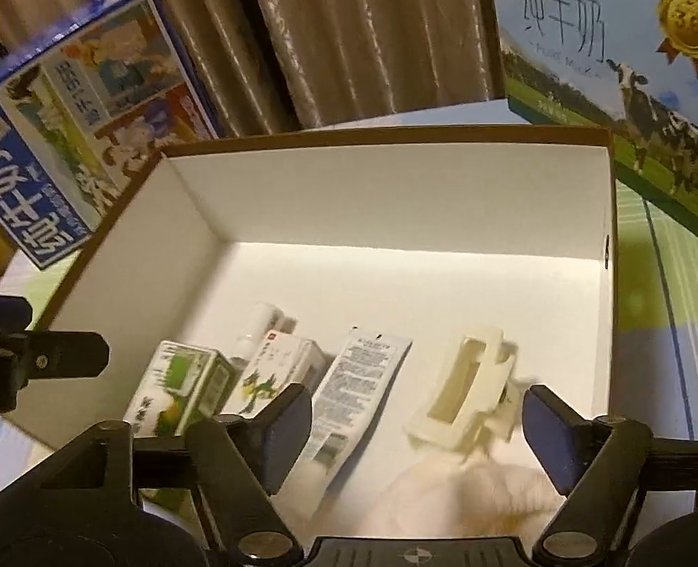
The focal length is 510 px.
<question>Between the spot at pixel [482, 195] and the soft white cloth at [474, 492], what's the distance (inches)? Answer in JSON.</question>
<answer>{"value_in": 7.3}</answer>
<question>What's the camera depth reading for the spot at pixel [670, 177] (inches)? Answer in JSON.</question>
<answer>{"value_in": 12.6}</answer>
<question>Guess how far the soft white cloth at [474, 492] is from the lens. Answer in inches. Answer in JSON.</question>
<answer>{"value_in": 9.6}</answer>
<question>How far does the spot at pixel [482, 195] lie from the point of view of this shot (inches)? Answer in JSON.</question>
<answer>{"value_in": 12.9}</answer>
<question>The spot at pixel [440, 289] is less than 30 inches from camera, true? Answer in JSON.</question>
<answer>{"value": true}</answer>
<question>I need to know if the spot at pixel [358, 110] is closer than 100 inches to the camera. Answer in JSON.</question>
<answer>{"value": true}</answer>
